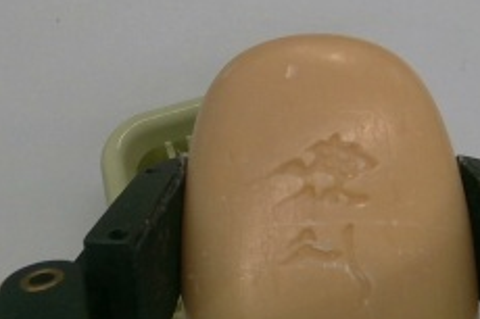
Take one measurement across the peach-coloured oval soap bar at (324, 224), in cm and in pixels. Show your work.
Real span ≈ 5.2 cm
Opposite edges: (184, 224), (468, 224)
Span in the image = 468 − 184 = 284 px
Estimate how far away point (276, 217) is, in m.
0.077
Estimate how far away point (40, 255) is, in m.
0.178
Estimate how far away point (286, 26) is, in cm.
23.9
